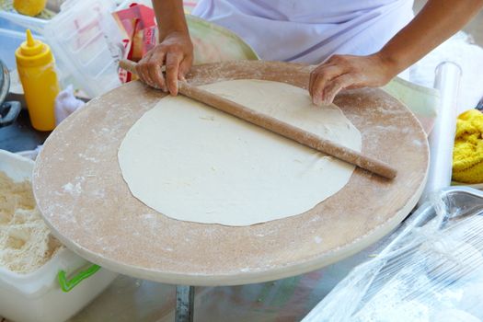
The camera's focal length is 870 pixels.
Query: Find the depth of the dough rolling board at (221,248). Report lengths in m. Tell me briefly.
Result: It's about 1.18 m away.
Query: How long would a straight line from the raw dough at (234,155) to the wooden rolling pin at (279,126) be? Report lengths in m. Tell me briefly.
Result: Just about 0.09 m.
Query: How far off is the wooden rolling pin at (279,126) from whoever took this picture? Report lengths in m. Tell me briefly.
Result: I'd say 1.35 m.
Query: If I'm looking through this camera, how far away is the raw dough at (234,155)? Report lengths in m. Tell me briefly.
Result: Approximately 1.33 m.
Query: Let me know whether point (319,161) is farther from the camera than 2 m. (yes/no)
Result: No
